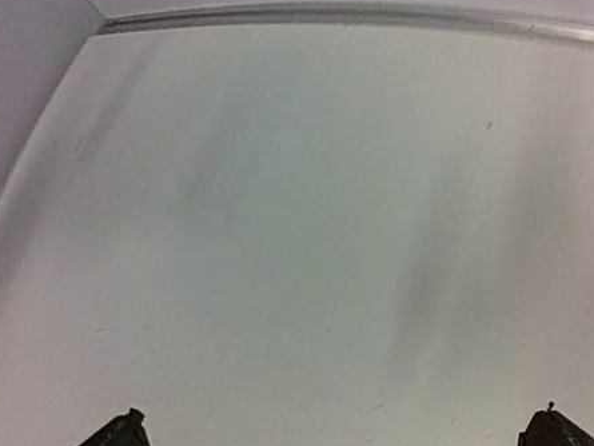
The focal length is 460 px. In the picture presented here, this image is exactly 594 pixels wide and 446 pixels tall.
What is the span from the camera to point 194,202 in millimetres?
428

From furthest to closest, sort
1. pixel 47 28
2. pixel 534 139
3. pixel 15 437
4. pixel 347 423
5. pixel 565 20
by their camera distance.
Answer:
pixel 47 28, pixel 15 437, pixel 565 20, pixel 534 139, pixel 347 423

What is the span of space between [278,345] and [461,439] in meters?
0.15

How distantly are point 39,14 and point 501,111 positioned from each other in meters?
0.67

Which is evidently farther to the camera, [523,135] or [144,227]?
[144,227]

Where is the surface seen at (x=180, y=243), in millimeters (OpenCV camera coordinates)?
(-107, 19, 414)

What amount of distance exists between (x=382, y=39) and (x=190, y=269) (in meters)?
0.28

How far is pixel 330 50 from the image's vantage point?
438mm

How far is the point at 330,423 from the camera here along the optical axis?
300 mm

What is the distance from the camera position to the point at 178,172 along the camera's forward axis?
451mm

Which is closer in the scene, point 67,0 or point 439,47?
point 439,47

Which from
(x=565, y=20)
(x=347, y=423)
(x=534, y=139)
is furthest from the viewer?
(x=565, y=20)

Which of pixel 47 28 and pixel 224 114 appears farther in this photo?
pixel 47 28

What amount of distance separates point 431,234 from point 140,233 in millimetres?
278

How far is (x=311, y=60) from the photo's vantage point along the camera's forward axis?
44.2cm

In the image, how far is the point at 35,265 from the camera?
1.630 feet

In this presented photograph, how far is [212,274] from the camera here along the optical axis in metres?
0.39

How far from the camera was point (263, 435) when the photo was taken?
314mm

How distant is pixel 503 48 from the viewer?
361 millimetres

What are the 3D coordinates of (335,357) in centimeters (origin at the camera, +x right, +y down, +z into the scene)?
(2.7, 9.5, 31.7)

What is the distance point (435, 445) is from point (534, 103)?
271 mm

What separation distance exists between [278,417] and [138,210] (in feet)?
0.84

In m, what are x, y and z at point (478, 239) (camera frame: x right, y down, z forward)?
(0.128, 0.012, 0.309)
